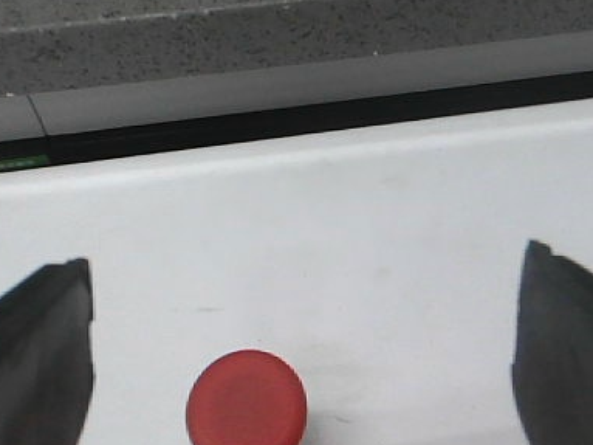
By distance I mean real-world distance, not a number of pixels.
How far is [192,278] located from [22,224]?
0.09 m

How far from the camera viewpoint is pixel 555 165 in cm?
39.1

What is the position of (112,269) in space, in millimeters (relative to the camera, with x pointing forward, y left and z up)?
(367, 87, -22)

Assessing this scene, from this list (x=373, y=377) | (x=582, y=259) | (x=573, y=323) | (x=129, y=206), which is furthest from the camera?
(x=129, y=206)

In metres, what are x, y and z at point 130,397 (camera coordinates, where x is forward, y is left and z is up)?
(0.334, 0.070, -0.073)

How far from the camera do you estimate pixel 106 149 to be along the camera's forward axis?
407 millimetres

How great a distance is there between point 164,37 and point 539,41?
0.614ft

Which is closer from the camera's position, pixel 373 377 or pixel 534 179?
pixel 373 377

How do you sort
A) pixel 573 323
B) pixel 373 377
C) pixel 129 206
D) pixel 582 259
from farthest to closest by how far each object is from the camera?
pixel 129 206 > pixel 582 259 > pixel 373 377 > pixel 573 323

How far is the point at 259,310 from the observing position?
0.35 metres

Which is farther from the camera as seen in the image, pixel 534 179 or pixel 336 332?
pixel 534 179

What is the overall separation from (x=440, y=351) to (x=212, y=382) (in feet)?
0.40

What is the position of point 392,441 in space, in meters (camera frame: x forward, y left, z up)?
(0.314, -0.038, -0.085)

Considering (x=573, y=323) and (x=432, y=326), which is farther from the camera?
(x=432, y=326)

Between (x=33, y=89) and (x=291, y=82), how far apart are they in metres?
0.12

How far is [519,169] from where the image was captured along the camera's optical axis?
15.36 inches

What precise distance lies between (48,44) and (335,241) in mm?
160

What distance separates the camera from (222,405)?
252 mm

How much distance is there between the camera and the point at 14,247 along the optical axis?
37.6 cm

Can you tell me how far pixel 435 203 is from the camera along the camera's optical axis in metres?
0.38

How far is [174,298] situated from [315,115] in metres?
0.13

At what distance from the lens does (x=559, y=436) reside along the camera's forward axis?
10.3 cm

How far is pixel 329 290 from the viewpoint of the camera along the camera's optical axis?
0.36 m
